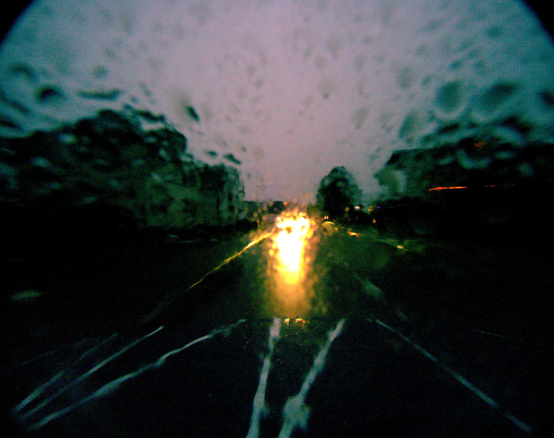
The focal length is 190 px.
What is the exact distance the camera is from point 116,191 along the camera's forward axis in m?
12.5

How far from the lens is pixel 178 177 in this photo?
1671 cm

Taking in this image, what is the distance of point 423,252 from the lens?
8983 millimetres

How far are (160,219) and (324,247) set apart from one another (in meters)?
12.0

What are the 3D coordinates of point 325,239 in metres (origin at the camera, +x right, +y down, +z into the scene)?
(3.66, 1.41, 15.00)

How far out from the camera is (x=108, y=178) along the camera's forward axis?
12525 millimetres

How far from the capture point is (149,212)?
43.8 ft

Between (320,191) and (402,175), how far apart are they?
38.9 metres

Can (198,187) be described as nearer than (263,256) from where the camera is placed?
No

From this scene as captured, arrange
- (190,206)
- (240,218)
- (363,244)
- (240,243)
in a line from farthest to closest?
(240,218), (190,206), (240,243), (363,244)

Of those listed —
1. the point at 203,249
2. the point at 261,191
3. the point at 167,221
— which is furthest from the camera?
the point at 261,191

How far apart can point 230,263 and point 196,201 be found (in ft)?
46.1

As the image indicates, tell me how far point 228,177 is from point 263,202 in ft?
164

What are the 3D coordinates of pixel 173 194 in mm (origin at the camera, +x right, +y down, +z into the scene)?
(-8610, -2235, 16024)

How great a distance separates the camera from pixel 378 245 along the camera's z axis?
512 inches

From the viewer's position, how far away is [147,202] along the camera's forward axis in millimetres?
13206

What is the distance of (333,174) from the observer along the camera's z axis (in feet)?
178

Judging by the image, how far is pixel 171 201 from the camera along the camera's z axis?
53.5ft

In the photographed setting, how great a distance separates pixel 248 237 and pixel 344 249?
9.21m

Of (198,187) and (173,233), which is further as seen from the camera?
(198,187)

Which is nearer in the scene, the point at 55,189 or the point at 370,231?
the point at 55,189

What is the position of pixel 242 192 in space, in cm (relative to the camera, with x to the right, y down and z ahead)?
(-687, -558, 3802)

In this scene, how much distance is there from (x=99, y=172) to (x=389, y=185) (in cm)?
3595
